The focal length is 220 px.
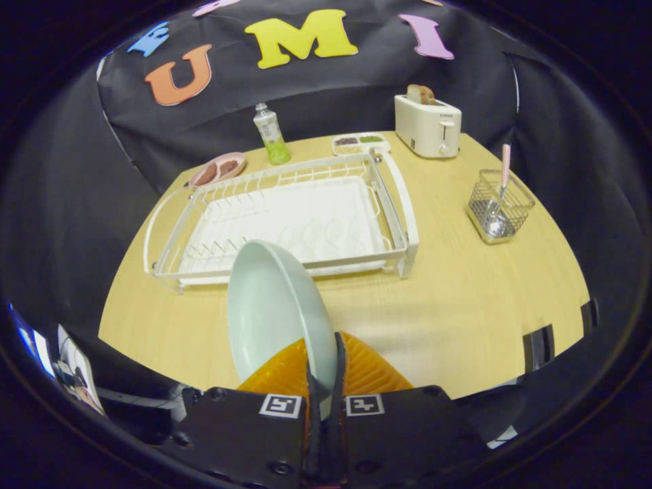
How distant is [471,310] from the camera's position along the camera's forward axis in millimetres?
238

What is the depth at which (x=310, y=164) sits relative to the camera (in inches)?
16.58

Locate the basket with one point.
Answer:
(501, 207)

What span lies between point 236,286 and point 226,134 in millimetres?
764

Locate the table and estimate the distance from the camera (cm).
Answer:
[469,305], 24.4 cm

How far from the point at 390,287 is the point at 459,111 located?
505 millimetres

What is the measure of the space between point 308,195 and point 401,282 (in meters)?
0.271

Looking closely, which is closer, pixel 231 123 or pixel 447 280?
pixel 447 280

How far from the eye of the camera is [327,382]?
92mm

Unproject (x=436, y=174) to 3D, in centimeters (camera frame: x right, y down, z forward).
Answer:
(25.9, -19.2, 44.4)

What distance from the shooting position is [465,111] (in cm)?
56.5

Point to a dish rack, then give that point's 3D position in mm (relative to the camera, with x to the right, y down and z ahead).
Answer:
(405, 204), at (94, -54, 244)

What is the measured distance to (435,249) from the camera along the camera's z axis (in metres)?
0.315

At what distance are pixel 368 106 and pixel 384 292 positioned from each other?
73.3cm

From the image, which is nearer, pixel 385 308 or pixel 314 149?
pixel 385 308

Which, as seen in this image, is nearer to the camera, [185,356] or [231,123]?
[185,356]

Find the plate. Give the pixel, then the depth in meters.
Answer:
(276, 310), 0.204 meters

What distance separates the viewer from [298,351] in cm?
11.4

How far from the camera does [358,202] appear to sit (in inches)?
15.92

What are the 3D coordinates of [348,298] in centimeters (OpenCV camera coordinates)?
(3.0, 8.3, 28.6)

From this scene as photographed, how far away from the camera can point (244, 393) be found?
62 mm
